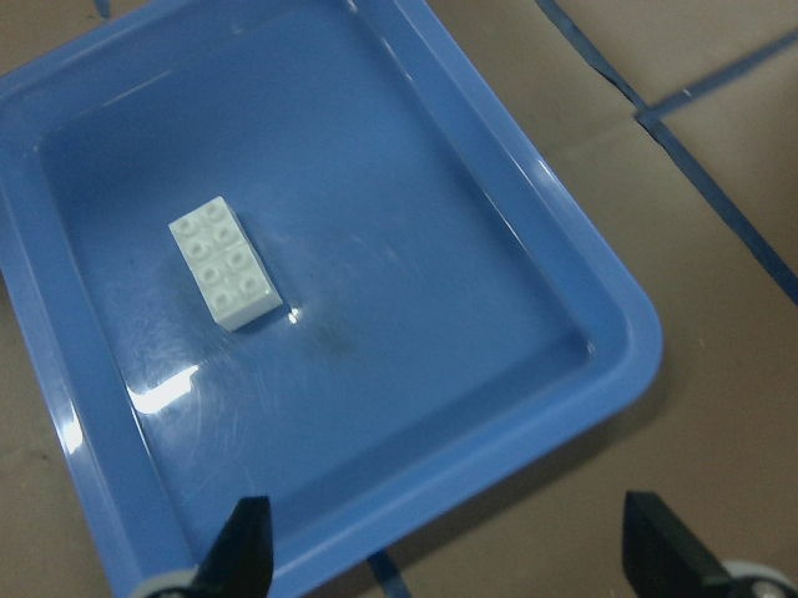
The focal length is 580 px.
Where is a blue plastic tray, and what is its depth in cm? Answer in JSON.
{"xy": [461, 327], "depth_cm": 29.3}
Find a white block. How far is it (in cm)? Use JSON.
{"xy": [240, 293], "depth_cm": 29.3}
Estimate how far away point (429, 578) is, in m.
0.260
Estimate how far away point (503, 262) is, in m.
0.301
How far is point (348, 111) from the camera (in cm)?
34.1
